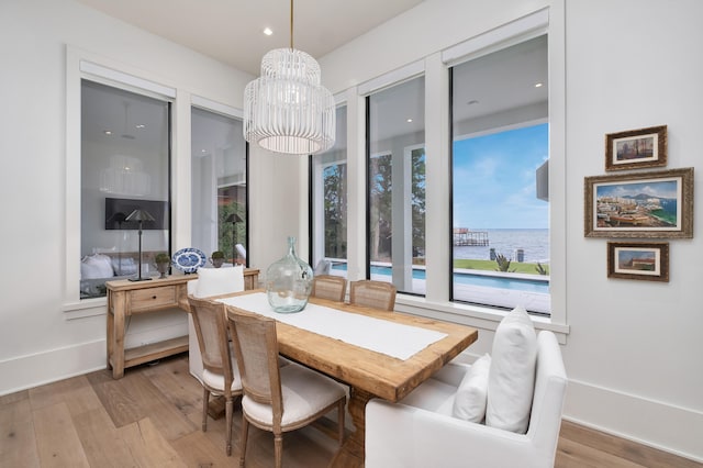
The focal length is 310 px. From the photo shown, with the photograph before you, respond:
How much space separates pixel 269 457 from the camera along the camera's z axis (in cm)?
182

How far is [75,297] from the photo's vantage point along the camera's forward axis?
292cm

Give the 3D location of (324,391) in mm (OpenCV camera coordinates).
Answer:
(-150, 877, 1739)

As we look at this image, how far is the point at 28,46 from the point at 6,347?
2551 millimetres

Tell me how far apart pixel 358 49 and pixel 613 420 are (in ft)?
13.3

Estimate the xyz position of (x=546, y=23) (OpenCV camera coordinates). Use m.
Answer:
(1.46, -1.58, 2.35)

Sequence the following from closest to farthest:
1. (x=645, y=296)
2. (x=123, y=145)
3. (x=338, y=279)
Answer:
(x=645, y=296) < (x=338, y=279) < (x=123, y=145)

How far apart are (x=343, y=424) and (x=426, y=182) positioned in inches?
84.5

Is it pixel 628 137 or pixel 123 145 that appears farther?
pixel 123 145

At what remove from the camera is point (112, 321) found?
294cm

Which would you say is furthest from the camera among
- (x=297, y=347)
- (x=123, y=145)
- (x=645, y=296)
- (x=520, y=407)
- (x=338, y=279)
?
(x=123, y=145)

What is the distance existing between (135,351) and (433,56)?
13.4 feet

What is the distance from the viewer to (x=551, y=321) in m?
2.31

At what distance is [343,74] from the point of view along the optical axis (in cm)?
379

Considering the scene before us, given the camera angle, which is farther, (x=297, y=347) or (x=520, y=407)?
(x=297, y=347)

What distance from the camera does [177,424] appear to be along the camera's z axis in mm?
2137

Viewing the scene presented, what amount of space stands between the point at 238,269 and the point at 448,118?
2513 mm

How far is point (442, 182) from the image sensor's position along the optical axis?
2.91m

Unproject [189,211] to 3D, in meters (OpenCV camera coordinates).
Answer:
(-1.91, -0.26, 3.68)

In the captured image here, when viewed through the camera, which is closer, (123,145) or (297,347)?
(297,347)

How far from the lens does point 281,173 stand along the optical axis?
14.8 feet

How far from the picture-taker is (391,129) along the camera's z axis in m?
3.52

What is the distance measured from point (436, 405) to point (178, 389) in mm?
2236
